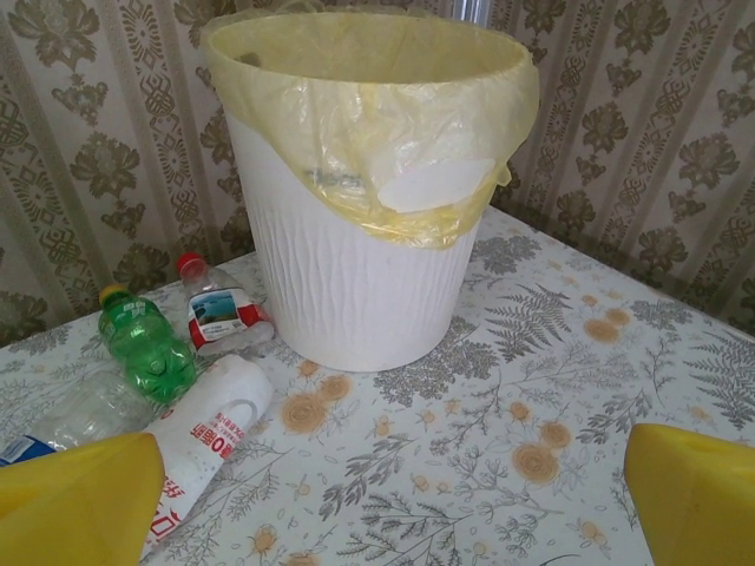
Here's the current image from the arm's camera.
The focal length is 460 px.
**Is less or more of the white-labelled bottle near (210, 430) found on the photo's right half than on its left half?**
Less

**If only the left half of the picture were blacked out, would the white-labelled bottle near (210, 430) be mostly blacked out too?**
Yes

